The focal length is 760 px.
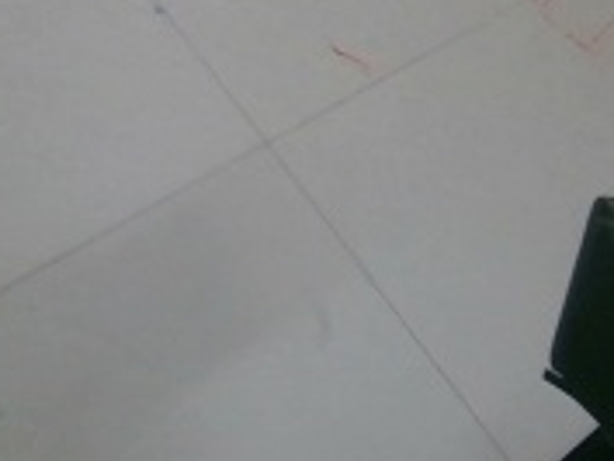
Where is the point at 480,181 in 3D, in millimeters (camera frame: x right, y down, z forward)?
(47, -13, 230)

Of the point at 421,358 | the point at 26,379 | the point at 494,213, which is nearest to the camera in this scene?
the point at 26,379

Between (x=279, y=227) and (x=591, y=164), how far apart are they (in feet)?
0.34

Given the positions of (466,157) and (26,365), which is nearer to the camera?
(26,365)

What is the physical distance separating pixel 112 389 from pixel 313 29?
125mm

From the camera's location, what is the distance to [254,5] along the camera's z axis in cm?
22.7

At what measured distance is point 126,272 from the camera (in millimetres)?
177

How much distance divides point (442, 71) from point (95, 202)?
4.57 inches

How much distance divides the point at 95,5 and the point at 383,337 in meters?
0.12

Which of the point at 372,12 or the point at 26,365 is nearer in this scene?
the point at 26,365

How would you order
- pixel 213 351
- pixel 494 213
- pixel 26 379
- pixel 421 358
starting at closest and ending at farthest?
pixel 26 379
pixel 213 351
pixel 421 358
pixel 494 213

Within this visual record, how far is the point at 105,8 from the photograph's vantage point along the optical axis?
0.680 ft

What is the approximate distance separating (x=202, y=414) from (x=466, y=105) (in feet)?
0.41

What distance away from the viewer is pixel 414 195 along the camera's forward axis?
0.22 metres

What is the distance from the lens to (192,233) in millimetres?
188

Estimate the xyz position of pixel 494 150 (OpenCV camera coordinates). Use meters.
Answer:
(0.052, -0.022, 0.237)

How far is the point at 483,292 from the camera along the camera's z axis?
214mm

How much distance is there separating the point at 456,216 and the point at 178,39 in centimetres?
9.1

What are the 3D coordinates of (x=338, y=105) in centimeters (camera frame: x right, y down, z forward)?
(0.7, -3.5, 22.3)

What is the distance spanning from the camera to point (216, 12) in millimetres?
221

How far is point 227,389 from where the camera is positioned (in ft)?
0.57

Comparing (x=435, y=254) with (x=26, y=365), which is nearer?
(x=26, y=365)

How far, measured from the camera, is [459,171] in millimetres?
229
